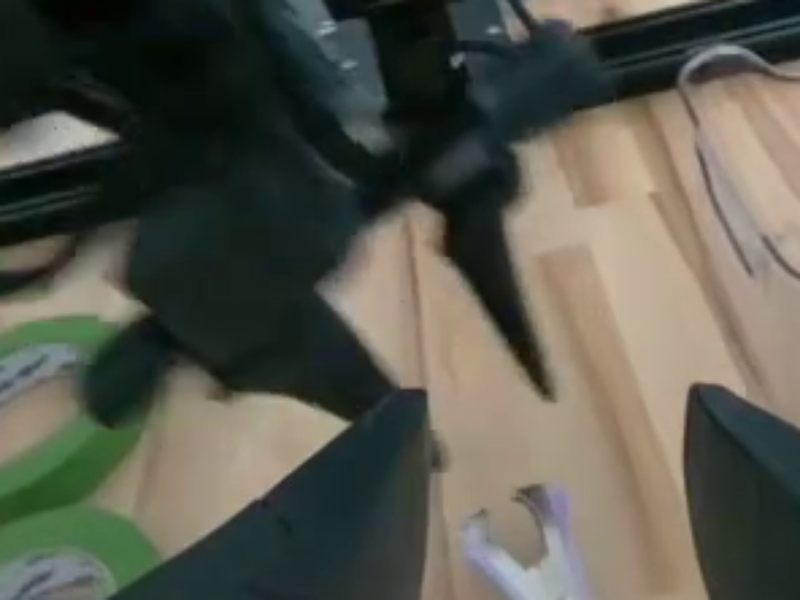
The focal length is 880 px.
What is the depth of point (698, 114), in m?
0.536
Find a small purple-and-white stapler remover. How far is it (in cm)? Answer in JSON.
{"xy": [528, 560], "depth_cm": 33.4}
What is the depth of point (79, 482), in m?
0.393
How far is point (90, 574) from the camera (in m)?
0.351
